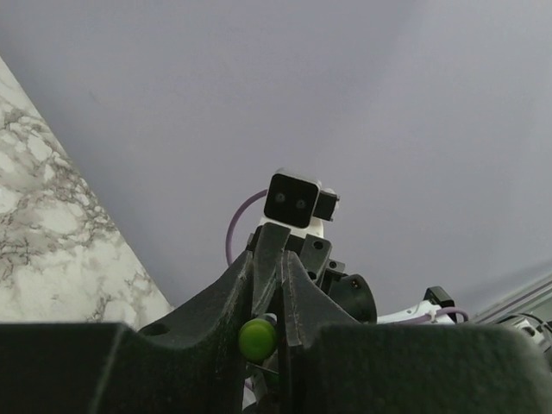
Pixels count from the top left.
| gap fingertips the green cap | 0.05 meters |
